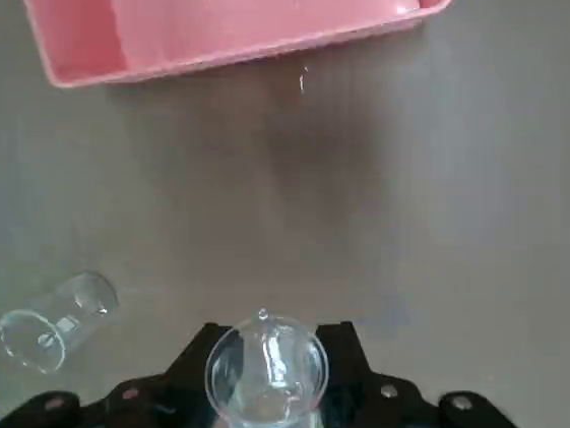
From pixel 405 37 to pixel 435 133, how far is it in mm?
93

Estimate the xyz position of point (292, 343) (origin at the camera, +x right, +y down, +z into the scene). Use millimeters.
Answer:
(2, 43, 131)

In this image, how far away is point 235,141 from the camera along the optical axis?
0.418 meters

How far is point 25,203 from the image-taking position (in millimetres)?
503

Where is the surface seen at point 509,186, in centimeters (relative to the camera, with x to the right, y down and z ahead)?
(21.6, -2.6, 36.6)

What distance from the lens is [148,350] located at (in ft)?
1.711

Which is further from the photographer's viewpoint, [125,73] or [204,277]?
[204,277]

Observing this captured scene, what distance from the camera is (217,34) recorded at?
0.389m

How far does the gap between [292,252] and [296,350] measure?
12.10 inches

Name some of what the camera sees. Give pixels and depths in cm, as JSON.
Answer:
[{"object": "pink tray", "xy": [230, 19], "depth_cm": 38.3}]

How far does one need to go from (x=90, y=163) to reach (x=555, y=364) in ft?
1.841

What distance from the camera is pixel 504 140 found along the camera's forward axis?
1.169ft

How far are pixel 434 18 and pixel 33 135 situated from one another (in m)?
0.457

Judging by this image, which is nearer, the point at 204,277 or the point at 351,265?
the point at 351,265

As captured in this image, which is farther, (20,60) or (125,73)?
(20,60)

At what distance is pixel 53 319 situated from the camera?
0.518 metres

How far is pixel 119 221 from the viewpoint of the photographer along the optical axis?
47.8cm

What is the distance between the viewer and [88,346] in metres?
0.544
